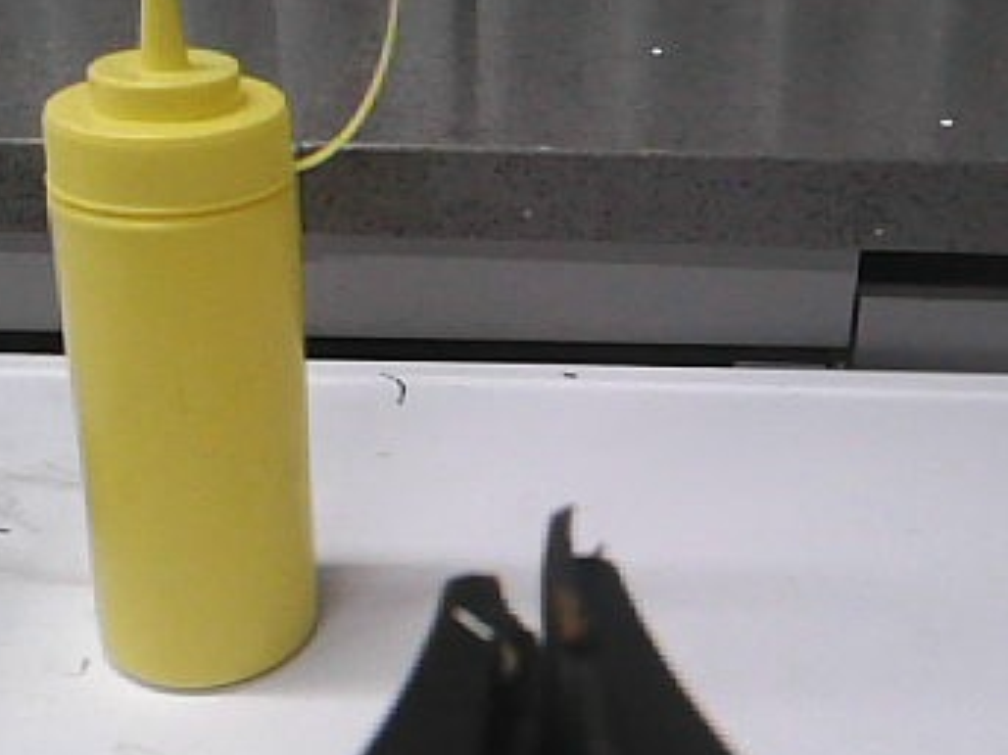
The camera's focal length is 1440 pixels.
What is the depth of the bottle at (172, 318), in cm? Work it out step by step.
Physical size ≈ 6.0 cm
Endpoints: (63, 327), (300, 308)
Size in the image = √((300 − 63)² + (327 − 308)²) = 238 px
Depth = focal length × physical size ÷ size in the image = 1440 × 6.0 ÷ 238 = 36.3 cm
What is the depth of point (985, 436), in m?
0.553
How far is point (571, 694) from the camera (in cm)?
9.1
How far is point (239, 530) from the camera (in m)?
0.392
